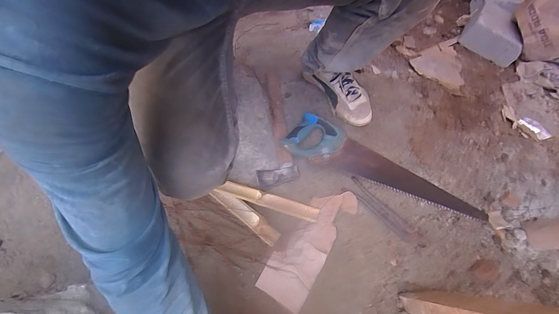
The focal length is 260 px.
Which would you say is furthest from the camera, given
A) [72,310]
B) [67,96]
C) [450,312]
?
[450,312]

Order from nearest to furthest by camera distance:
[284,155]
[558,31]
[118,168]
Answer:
[118,168] → [284,155] → [558,31]

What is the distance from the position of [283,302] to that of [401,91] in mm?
661

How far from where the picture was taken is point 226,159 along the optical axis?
14.45 inches

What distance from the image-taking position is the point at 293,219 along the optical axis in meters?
0.613

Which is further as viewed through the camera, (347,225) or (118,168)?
(347,225)

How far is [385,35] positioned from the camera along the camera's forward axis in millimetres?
440

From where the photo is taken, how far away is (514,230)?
2.091ft

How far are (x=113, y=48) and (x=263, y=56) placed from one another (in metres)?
0.733

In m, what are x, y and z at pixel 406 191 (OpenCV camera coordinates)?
(0.310, 0.084, 0.634)

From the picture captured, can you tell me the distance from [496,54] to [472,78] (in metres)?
0.171

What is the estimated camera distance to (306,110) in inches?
28.79

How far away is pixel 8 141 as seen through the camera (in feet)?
0.581

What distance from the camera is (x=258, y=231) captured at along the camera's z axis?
57.3 centimetres

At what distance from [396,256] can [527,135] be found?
617 mm

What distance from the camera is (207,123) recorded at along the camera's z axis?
355mm

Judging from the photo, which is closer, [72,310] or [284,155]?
[72,310]

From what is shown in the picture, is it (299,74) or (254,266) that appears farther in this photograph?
(299,74)

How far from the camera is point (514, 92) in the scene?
93.5cm

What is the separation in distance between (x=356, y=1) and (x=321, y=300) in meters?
0.548

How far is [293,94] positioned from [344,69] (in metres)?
0.188

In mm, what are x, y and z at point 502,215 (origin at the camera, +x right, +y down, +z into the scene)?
(558, 147, 652)

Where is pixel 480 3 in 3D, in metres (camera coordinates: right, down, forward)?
(0.898, -0.686, 1.161)
